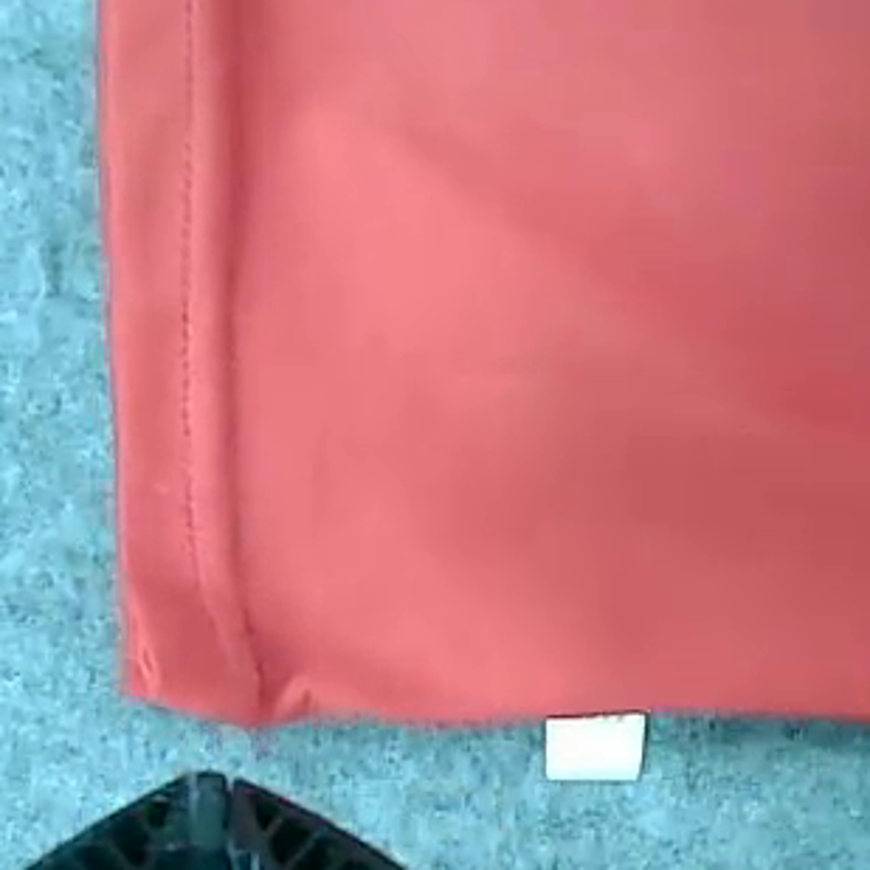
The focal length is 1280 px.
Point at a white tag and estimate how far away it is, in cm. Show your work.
Position in the image: (595, 750)
Endpoints: (544, 747), (646, 747)
Span in pixels = 646 - 544 = 102 px
Physical span ≈ 1.6 cm
Distance from the camera = focal length × physical span / span in pixels = 1280 × 1.6 / 102 = 20.1 cm
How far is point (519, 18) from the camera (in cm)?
18.9
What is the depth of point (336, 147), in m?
0.192
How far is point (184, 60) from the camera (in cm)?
18.5
